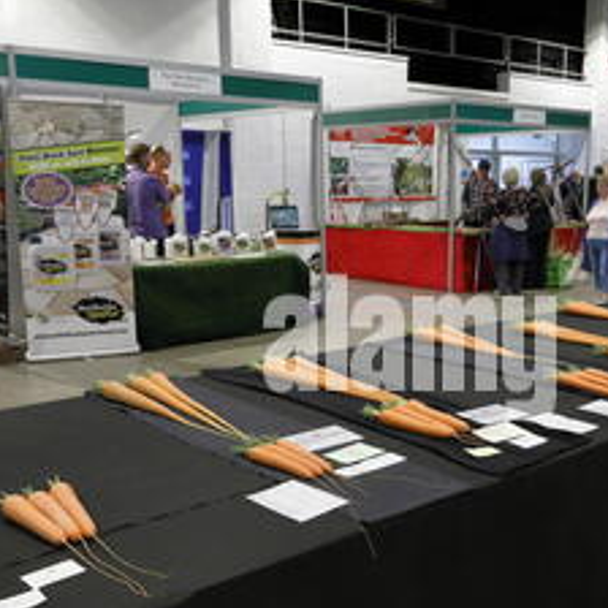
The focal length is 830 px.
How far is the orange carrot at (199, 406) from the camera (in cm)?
220.5
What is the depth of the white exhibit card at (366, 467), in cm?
180.1
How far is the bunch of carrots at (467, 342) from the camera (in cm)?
298.4
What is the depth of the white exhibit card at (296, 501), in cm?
160.8
